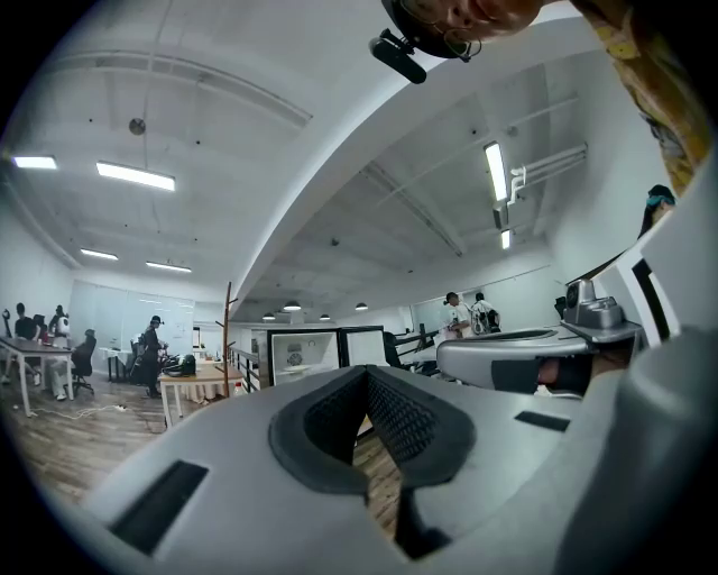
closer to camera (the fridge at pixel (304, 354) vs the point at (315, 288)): The fridge at pixel (304, 354)
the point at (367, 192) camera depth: 2.68 meters
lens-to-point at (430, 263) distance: 5.70 meters
